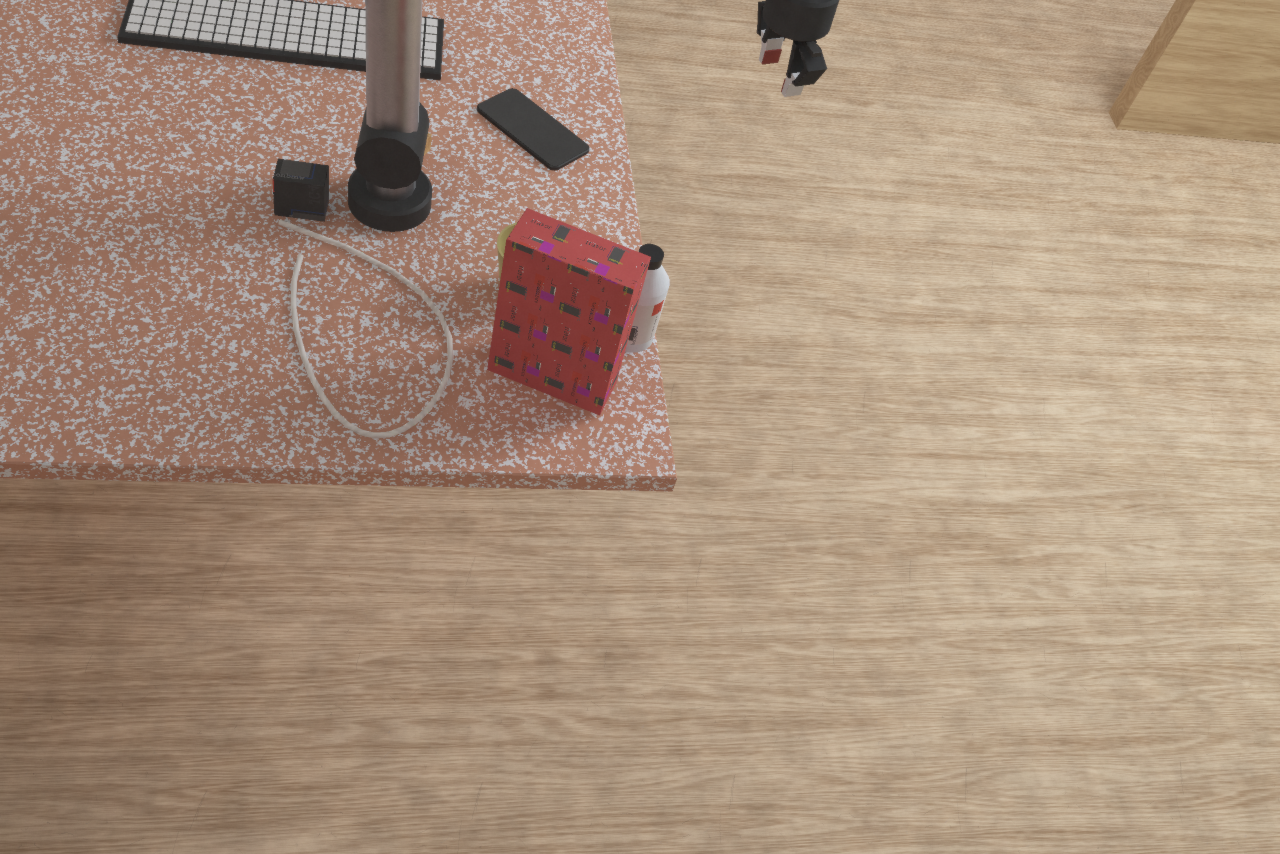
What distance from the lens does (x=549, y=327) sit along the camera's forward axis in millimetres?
1399

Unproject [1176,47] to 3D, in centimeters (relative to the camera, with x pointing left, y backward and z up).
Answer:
(-124.5, -292.3, 88.0)

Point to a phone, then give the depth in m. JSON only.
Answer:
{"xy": [533, 129], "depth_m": 1.757}

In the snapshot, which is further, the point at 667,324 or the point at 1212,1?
the point at 1212,1

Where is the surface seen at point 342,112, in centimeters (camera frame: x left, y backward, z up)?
(40.5, -171.6, 42.8)

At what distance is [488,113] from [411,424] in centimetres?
55.6

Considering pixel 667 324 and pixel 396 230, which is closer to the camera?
pixel 396 230

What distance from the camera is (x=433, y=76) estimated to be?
1787 mm

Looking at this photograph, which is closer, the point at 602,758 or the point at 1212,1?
the point at 602,758

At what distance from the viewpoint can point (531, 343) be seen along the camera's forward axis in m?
1.429

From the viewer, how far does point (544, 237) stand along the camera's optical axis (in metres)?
1.335

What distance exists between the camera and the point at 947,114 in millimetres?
3016

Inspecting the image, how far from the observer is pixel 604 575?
2058mm

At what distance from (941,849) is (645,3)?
2.080 m

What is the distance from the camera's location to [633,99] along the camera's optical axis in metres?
2.824

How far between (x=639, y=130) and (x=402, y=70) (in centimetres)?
138.3

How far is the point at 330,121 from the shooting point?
5.579 ft

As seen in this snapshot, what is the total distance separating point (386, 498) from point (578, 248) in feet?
2.853

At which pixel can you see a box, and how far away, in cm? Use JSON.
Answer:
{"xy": [565, 310], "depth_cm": 137.0}
